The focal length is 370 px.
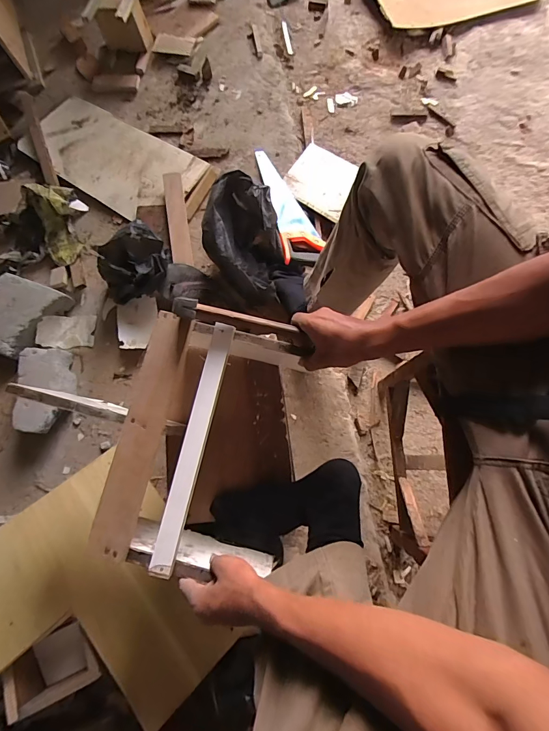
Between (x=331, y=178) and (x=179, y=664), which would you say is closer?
(x=179, y=664)

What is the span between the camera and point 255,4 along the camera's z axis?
1191 mm

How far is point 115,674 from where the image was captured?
27.01 inches

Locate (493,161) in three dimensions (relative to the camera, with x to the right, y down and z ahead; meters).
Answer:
(0.636, -0.594, 1.052)

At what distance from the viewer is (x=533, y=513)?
1.176 ft

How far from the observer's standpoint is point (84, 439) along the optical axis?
0.910m

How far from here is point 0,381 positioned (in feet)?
3.227

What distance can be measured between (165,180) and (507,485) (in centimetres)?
105.2

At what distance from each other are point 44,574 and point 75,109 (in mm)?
1305

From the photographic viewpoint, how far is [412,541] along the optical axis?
0.720 metres

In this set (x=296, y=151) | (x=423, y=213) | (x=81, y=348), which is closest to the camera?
(x=423, y=213)

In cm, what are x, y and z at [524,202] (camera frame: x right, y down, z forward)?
(70.5, -46.4, 103.1)

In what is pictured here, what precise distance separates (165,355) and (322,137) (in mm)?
934

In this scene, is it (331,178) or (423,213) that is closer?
(423,213)

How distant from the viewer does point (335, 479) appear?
2.000ft

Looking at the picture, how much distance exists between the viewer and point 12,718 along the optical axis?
67.6 cm

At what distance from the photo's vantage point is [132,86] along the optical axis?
1.136m

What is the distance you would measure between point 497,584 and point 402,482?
1.381ft

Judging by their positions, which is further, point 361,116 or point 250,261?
point 361,116

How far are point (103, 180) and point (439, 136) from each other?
100.4 centimetres

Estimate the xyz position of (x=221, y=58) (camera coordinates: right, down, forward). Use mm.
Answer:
(-171, -994, 1136)

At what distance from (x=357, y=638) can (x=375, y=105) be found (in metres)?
1.319

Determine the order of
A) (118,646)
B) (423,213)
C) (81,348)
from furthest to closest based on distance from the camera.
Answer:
(81,348) > (118,646) > (423,213)
